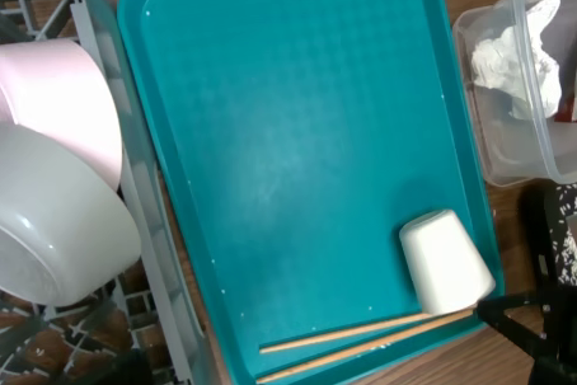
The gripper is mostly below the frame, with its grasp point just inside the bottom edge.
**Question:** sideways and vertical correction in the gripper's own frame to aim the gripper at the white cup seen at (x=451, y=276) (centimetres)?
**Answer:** right 10.2 centimetres, down 13.9 centimetres

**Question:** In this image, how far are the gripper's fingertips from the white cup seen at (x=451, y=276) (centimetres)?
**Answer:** 30.7 centimetres

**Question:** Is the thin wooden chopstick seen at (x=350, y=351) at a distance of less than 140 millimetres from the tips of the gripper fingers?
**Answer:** nope

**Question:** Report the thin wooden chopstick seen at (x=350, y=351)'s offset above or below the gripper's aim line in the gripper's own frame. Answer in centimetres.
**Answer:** down 22.9 centimetres

